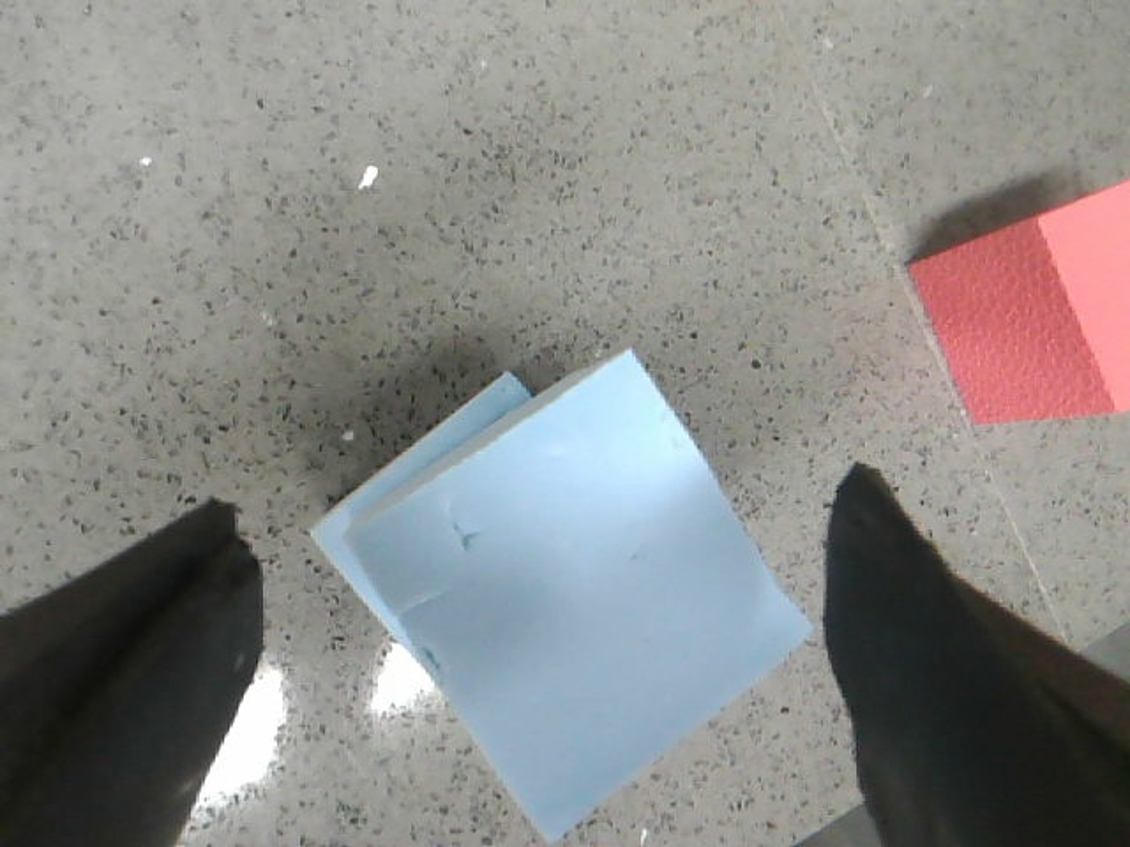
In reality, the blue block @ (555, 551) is 5.7cm wide.
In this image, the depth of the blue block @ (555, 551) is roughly 14.2cm.
